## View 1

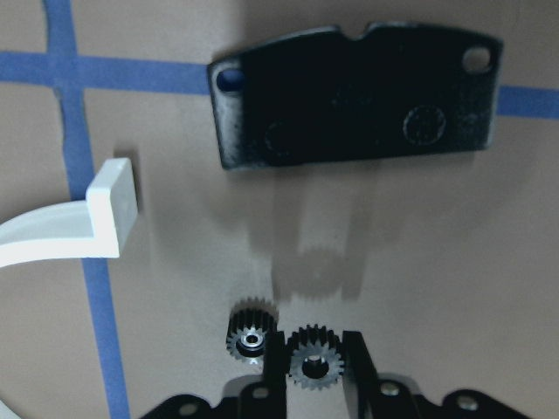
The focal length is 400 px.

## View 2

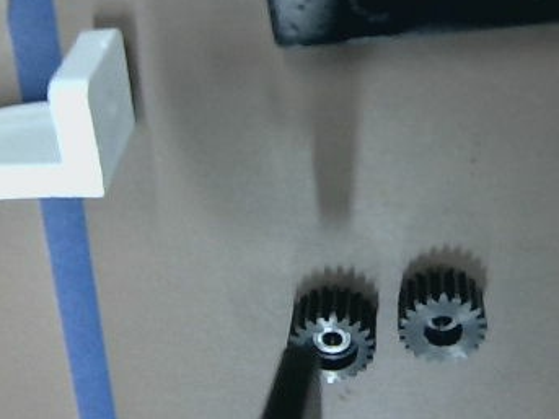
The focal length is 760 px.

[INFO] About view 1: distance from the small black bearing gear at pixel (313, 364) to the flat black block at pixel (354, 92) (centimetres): 9.5
